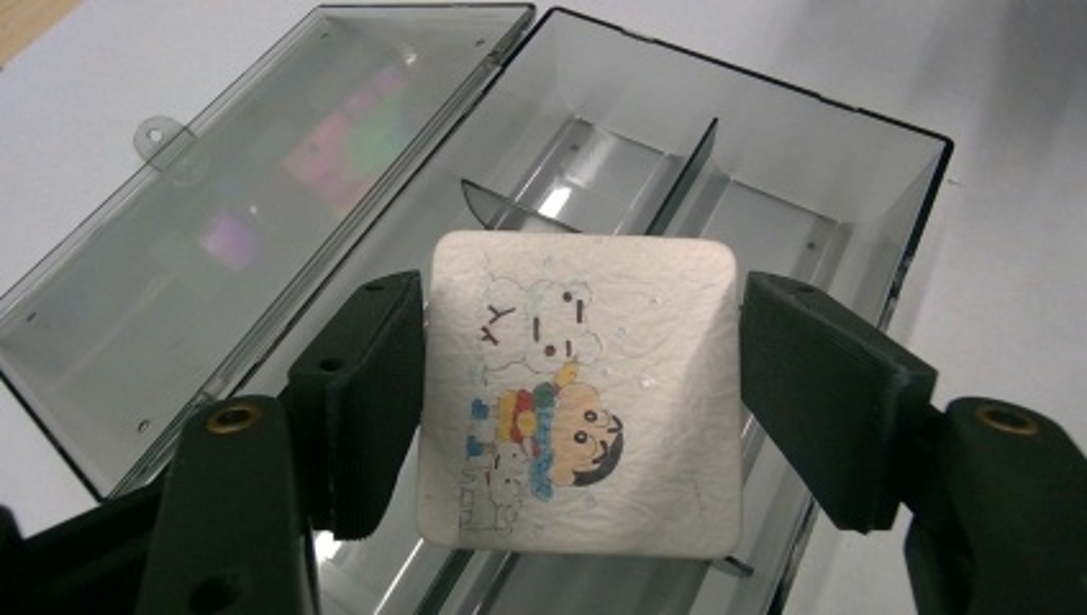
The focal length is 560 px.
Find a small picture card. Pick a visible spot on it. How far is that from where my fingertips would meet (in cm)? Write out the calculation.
Where the fingertips would meet: at (593, 317), depth ~ 11.2 cm
Small picture card: at (578, 431), depth ~ 8.6 cm
Forward = object depth - fingertip depth = 8.6 - 11.2 = -2.6 cm
Right of the fingertips ~ -0.5 cm
Down from the fingertips ~ 1.7 cm
Straight-line distance = sqrt(forward**2 + right**2 + down**2) = sqrt((-2.6)**2 + (-0.5)**2 + 1.7**2) = 3.1 cm
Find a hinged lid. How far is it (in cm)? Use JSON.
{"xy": [152, 311], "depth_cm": 18.9}
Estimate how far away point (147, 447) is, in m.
0.168
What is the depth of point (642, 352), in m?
0.089
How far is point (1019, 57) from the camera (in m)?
0.216
